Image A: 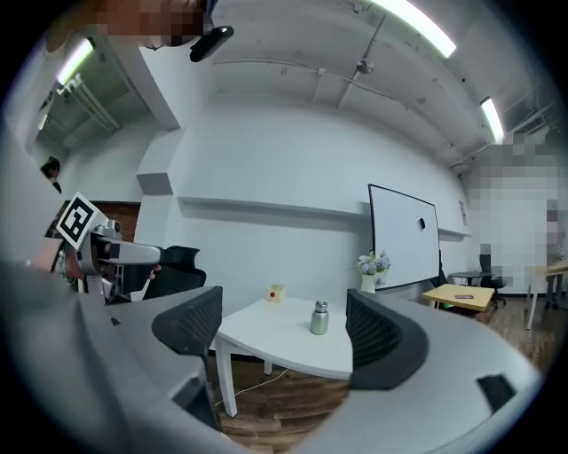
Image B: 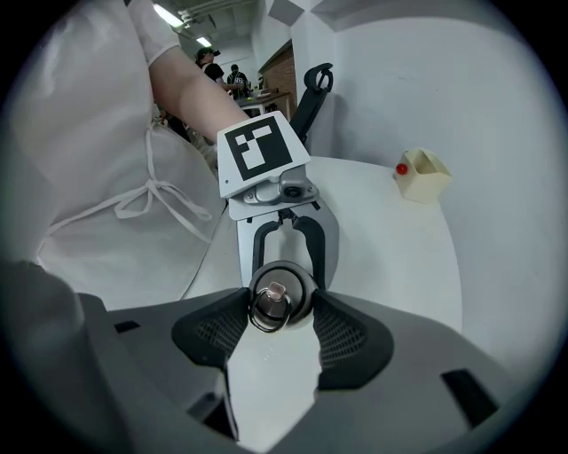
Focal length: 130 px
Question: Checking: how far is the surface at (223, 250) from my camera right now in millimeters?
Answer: 285 mm.

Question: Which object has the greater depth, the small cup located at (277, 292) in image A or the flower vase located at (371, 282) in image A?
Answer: The small cup.

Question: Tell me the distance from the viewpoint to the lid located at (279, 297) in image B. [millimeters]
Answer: 87 mm.

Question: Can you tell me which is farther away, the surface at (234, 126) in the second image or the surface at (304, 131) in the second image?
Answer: The surface at (304, 131) in the second image.

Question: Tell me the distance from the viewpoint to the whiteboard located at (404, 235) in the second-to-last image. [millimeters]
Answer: 1032 mm.

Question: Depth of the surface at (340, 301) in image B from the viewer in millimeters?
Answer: 66 mm.

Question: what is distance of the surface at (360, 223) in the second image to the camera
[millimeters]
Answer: 273 mm.

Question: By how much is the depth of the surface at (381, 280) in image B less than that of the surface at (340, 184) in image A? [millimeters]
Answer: 1022 mm.

